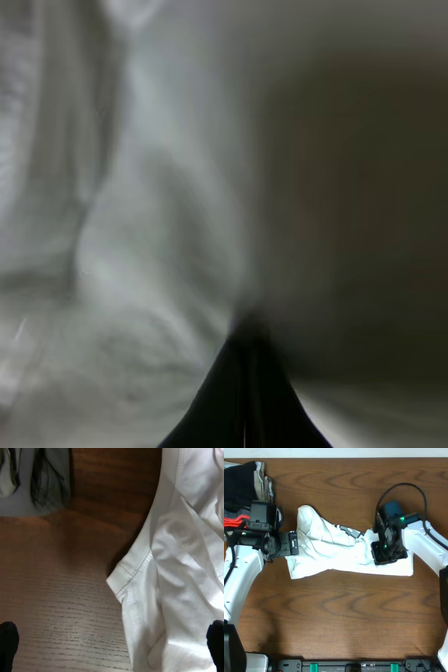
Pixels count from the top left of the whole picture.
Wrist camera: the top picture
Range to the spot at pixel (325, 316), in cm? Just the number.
10.0
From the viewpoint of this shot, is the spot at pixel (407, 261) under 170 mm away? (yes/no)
yes
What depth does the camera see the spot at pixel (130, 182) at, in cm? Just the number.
10.2
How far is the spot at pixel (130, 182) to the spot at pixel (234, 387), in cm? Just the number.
5.6
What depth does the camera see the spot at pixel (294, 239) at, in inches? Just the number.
3.8
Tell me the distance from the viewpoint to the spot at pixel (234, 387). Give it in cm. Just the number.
7.0
